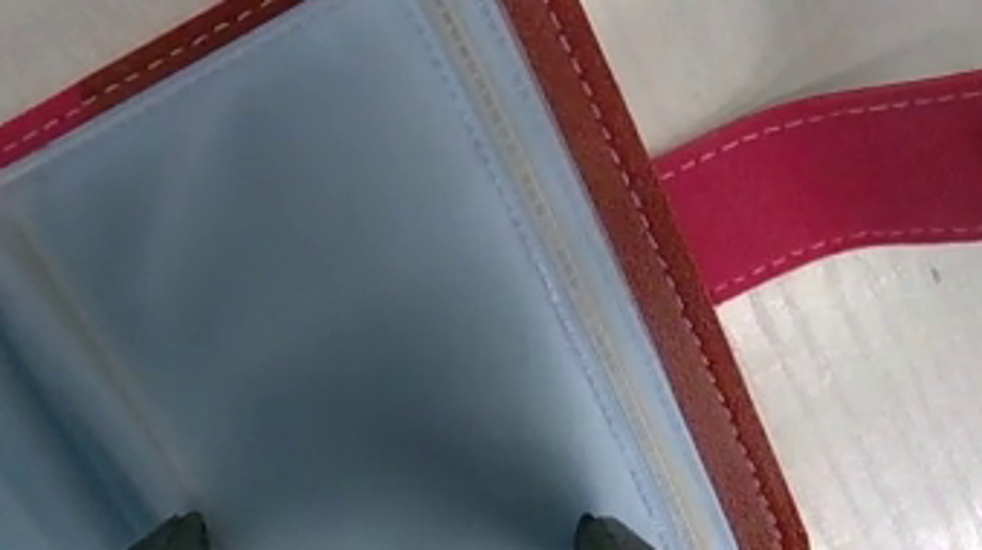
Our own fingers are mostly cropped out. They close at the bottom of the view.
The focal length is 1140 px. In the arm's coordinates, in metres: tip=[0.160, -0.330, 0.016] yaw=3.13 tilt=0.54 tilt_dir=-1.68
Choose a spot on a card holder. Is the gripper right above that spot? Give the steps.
Card holder: at (334, 221)
Spot straight below the gripper: (387, 535)
Offset right in the image ≈ -0.006 m
Offset up in the image ≈ 0.042 m
Image right, in the arm's axes = (cos(yaw), sin(yaw)) = (cos(3.13), sin(3.13)) = (-1.000, 0.012)
Image up, in the arm's axes = (-sin(yaw), cos(yaw)) = (-0.012, -1.000)
Move = offset right · image right + offset up · image up = -0.006 · (-1.000, 0.012) + 0.042 · (-0.012, -1.000) = (0.005, -0.042) m
New position = tip + move = (0.160, -0.330) + (0.005, -0.042) = (0.165, -0.372) m
Length of the move = √(0.005² + (-0.042)²) = 0.042 m
Lined up (within 0.02 m)? 0.042 ≥ 0.02, so no
